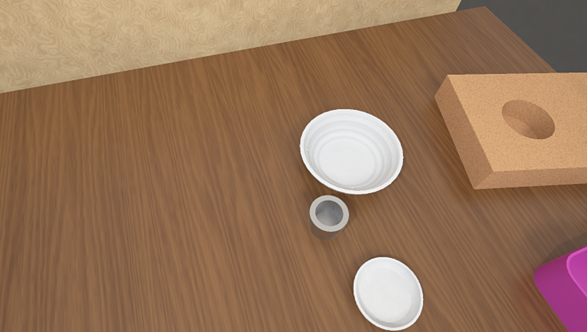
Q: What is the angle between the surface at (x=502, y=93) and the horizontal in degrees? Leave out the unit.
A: 0
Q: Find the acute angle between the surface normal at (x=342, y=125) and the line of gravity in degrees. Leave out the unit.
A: 51
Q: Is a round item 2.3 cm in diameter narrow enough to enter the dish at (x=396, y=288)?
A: yep
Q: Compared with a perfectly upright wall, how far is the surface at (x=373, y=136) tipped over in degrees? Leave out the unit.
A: 40
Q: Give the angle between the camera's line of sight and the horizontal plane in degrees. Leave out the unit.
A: 58
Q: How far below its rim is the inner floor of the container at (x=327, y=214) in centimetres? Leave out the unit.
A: 2.1
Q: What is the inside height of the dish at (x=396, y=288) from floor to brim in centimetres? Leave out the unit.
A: 0.8
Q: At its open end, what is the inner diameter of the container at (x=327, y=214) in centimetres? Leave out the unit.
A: 2.3
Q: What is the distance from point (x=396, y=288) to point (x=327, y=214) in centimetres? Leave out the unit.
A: 8.1
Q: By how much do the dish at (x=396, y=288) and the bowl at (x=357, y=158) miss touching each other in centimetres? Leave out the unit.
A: 5.2
